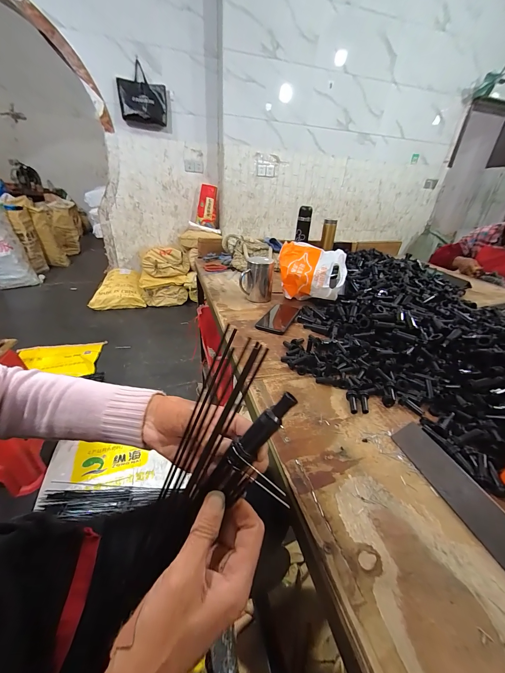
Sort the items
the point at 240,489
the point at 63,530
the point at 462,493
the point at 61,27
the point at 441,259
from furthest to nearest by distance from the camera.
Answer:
the point at 61,27 > the point at 441,259 > the point at 63,530 > the point at 462,493 > the point at 240,489

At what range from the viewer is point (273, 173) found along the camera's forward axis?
7.578 feet

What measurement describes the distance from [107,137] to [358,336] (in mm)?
2547

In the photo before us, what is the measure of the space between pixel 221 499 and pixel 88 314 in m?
2.327

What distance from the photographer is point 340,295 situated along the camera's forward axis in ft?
2.440

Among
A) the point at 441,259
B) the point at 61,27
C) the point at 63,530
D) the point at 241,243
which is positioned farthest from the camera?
the point at 61,27

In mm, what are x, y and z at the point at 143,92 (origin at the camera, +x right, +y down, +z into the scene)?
(-794, -1779, 1904)

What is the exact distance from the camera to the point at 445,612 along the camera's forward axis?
219mm

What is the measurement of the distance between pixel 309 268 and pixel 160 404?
57.1cm

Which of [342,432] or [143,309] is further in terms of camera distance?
[143,309]

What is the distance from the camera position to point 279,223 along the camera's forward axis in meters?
2.612

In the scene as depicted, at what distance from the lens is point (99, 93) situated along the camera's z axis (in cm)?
185.0

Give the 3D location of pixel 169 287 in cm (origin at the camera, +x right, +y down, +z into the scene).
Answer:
(-70.9, -42.0, 223.9)

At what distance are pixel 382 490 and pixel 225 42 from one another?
8.955 ft

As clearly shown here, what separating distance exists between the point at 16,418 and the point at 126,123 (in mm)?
2486

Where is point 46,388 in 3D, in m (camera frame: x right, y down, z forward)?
(-0.254, 0.064, 0.321)

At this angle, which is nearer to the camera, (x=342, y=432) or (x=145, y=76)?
(x=342, y=432)

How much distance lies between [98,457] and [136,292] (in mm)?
1483

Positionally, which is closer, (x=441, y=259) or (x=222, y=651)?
(x=222, y=651)

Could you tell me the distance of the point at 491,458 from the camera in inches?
12.90

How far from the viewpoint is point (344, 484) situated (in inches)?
12.17

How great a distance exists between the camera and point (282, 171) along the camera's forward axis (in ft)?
7.595

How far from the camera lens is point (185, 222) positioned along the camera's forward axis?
243.9cm
